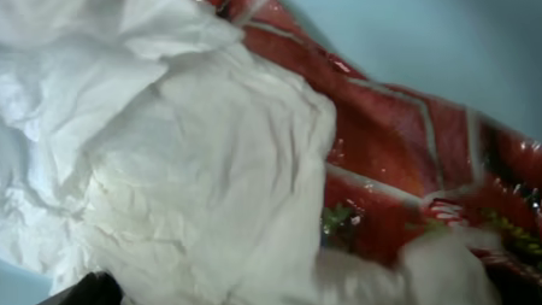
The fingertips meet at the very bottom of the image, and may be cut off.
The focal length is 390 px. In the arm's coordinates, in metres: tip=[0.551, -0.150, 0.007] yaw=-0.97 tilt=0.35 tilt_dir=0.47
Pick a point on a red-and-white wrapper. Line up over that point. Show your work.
Red-and-white wrapper: pixel (452, 179)
Going straight down, the gripper lands at: (305, 294)
Offset right in the image: about 0.034 m
Offset up in the image: about 0.029 m
Image right, in the arm's axes = (cos(yaw), sin(yaw)) = (cos(-0.97), sin(-0.97)) = (0.565, -0.825)
Image up, in the arm's axes = (-sin(yaw), cos(yaw)) = (0.825, 0.565)
Move = offset right * image right + offset up * image up = 0.034 * (0.565, -0.825) + 0.029 * (0.825, 0.565) = (0.043, -0.012) m
New position = tip + move = (0.551, -0.150) + (0.043, -0.012) = (0.594, -0.162) m
Length of the move = sqrt(0.043^2 + (-0.012)^2) = 0.045 m
Lined up before the move (within 0.02 m)? 0.045 >= 0.02, so no
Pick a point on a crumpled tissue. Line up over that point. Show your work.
Crumpled tissue: pixel (164, 166)
Going straight down, the gripper lands at: (305, 294)
Offset right in the image: about -0.032 m
Offset up in the image: about 0.031 m
Image right, in the arm's axes = (cos(yaw), sin(yaw)) = (cos(-0.97), sin(-0.97)) = (0.565, -0.825)
Image up, in the arm's axes = (-sin(yaw), cos(yaw)) = (0.825, 0.565)
Move = offset right * image right + offset up * image up = -0.032 * (0.565, -0.825) + 0.031 * (0.825, 0.565) = (0.007, 0.044) m
New position = tip + move = (0.551, -0.150) + (0.007, 0.044) = (0.558, -0.106) m
Length of the move = sqrt(0.007^2 + 0.044^2) = 0.045 m
Lined up before the move (within 0.02 m)? 0.045 >= 0.02, so no
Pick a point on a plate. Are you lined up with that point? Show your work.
Plate: pixel (441, 10)
Going straight down, the gripper lands at: (305, 294)
Offset right in the image: about 0.032 m
Offset up in the image: about 0.068 m
Image right, in the arm's axes = (cos(yaw), sin(yaw)) = (cos(-0.97), sin(-0.97)) = (0.565, -0.825)
Image up, in the arm's axes = (-sin(yaw), cos(yaw)) = (0.825, 0.565)
Move = offset right * image right + offset up * image up = 0.032 * (0.565, -0.825) + 0.068 * (0.825, 0.565) = (0.074, 0.012) m
New position = tip + move = (0.551, -0.150) + (0.074, 0.012) = (0.625, -0.138) m
Length of the move = sqrt(0.074^2 + 0.012^2) = 0.075 m
Lined up (within 0.02 m)? 0.075 >= 0.02, so no
